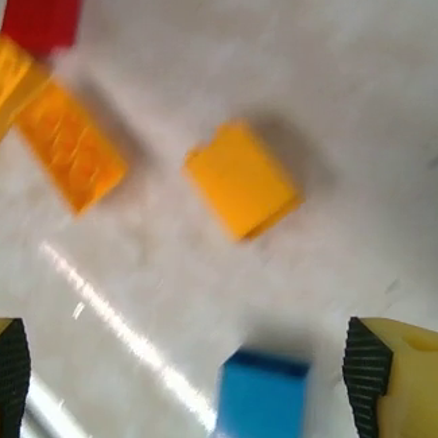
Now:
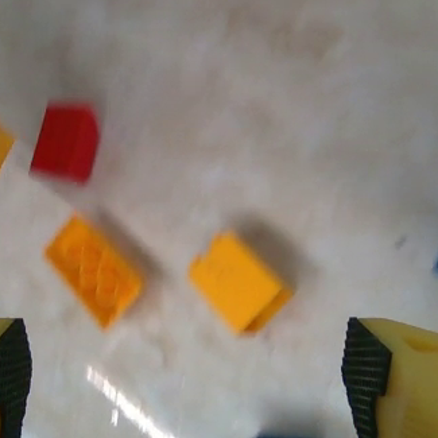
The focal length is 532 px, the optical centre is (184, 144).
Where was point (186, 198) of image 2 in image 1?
[189, 77]
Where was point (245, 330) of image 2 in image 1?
[243, 238]
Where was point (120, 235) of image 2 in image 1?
[105, 110]
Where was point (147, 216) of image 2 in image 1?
[139, 92]
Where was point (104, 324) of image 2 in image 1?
[77, 209]
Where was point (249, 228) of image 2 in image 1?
[262, 122]
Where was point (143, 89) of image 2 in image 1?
out of view
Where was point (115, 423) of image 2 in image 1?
[78, 316]
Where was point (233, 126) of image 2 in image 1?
out of view
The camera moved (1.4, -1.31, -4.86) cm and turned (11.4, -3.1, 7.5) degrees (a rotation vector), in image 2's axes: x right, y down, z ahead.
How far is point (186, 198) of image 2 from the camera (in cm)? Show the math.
Match in image 1: (189, 77)
Lens distortion: small
Without the rotation = (189, 77) rotated by (-11.4, 3.1, -7.5) degrees = (216, 181)
Parallax in x = 216 - 186 = 30 px
Pixels from centre = 216 - 184 = 32 px
Depth = (focal length * move right - pixels from centre * move ahead) / parallax = (532 * 1.4 - 32 * (-4.86)) / 30 = (744.8 - (-155.52)) / 30 = 900.32 / 30 = 30.0 cm
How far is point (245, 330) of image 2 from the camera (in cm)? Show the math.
Match in image 1: (243, 238)
Lens distortion: small
Without the rotation = (243, 238) rotated by (-11.4, 3.1, -7.5) degrees = (296, 342)
Parallax in x = 296 - 245 = 51 px
Pixels from centre = 296 - 184 = 112 px
Depth = (focal length * move right - pixels from centre * move ahead) / parallax = (532 * 1.4 - 112 * (-4.86)) / 51 = (744.8 - (-544.32)) / 51 = 1289.12 / 51 = 25.3 cm
